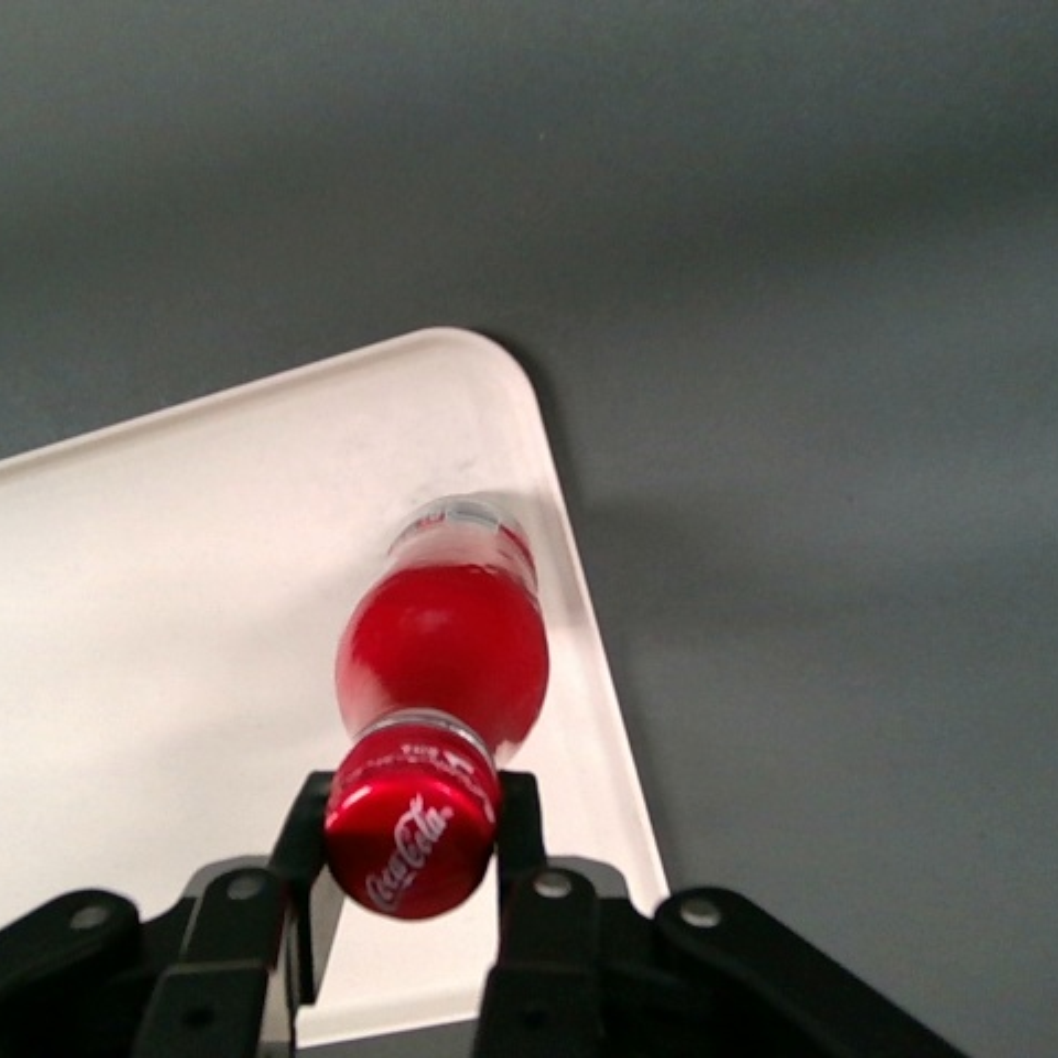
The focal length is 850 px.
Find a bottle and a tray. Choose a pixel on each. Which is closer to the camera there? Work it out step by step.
Bottle: at (444, 651), depth: about 16.7 cm
Tray: at (42, 671), depth: about 34.2 cm
Compare the depths: 16.7 < 34.2
Closer to the camera: bottle
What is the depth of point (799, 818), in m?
0.321
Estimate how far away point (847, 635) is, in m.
0.309
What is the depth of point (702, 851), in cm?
32.8
